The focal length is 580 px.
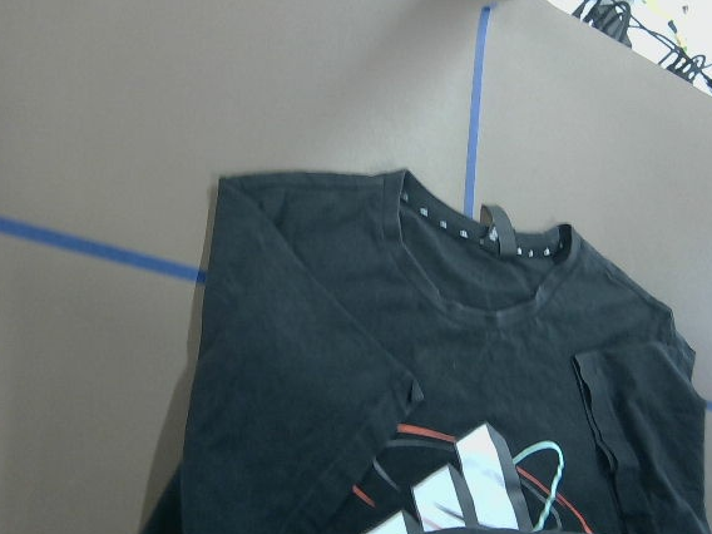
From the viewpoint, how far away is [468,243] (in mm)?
506

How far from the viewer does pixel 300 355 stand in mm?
411

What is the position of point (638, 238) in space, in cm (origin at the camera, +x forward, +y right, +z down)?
(61.0, 29.8, -3.0)

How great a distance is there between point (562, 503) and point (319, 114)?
14.88 inches

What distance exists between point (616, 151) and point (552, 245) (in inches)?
6.44

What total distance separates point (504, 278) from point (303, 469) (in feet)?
0.79

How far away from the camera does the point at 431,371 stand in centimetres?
45.5

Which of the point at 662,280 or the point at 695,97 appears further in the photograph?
the point at 695,97

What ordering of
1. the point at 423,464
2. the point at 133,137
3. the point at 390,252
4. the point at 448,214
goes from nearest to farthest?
the point at 133,137 → the point at 423,464 → the point at 390,252 → the point at 448,214

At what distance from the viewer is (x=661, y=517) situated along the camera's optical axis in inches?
20.35

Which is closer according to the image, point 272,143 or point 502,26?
point 272,143

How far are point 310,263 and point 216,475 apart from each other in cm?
16.0

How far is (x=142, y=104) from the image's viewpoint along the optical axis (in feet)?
1.36

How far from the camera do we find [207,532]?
0.35m

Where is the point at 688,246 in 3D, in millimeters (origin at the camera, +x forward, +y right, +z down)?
(644, 371, -23)

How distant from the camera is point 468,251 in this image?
1.654 ft

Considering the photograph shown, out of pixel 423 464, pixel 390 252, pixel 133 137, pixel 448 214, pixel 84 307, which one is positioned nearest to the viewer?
pixel 84 307

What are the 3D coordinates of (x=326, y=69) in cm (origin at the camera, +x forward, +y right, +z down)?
(49.1, -2.4, -16.4)

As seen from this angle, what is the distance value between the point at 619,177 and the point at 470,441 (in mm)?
347

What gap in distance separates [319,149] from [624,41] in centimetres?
54.6

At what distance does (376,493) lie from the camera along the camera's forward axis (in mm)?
410

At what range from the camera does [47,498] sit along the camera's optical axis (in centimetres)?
32.9

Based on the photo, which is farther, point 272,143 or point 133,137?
point 272,143
